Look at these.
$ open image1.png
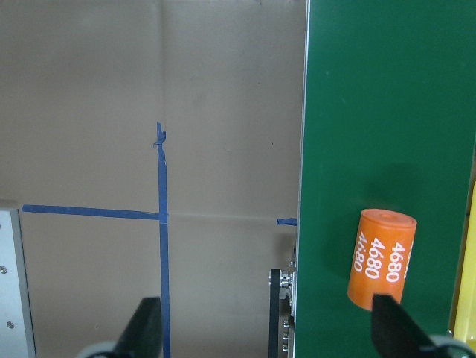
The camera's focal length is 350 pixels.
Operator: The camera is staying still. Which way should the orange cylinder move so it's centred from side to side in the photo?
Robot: left
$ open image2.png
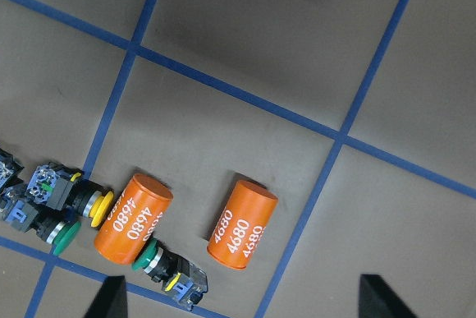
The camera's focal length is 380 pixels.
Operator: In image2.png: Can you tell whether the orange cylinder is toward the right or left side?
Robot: left
